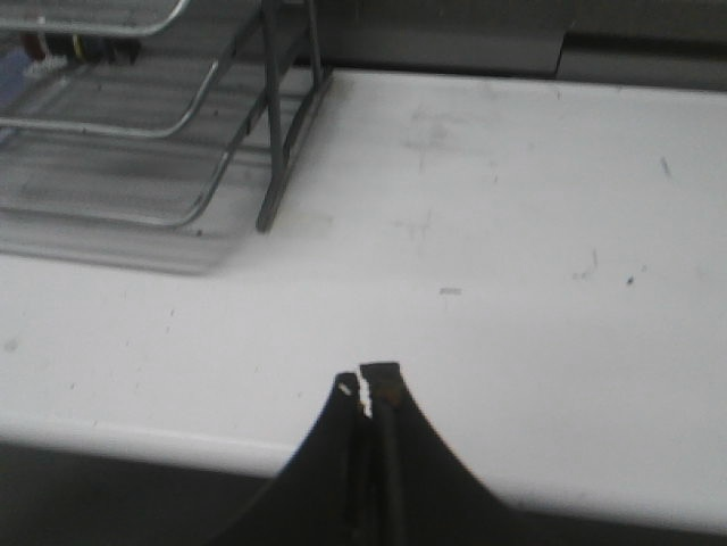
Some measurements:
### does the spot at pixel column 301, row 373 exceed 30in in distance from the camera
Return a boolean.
false

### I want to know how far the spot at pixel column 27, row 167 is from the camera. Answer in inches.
about 20.0in

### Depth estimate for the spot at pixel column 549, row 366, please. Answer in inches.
about 13.6in

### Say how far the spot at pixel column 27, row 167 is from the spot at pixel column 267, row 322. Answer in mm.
about 300mm

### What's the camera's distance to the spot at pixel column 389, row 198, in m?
about 0.480m

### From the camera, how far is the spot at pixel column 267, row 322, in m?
about 0.372m

